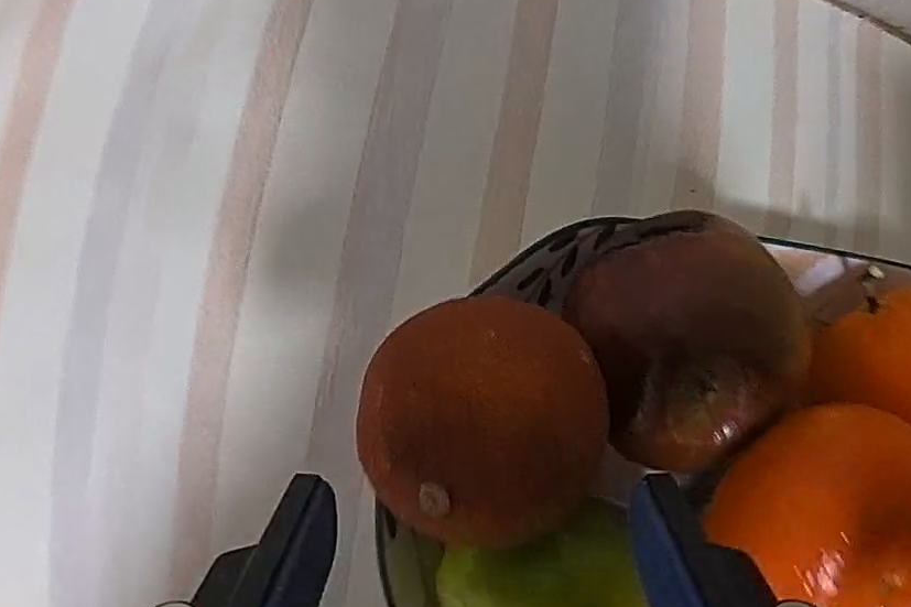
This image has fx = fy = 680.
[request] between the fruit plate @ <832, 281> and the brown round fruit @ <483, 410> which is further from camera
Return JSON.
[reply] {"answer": "fruit plate"}
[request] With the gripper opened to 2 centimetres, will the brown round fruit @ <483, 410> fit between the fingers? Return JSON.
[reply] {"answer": false}
